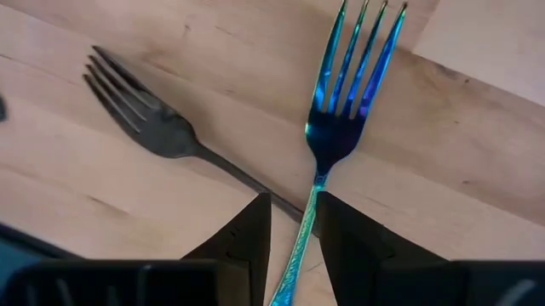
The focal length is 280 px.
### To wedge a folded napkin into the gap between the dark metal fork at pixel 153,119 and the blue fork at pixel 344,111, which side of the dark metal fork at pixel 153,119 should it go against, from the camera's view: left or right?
right

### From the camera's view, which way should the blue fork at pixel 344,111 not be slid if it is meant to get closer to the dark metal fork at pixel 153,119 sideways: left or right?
right

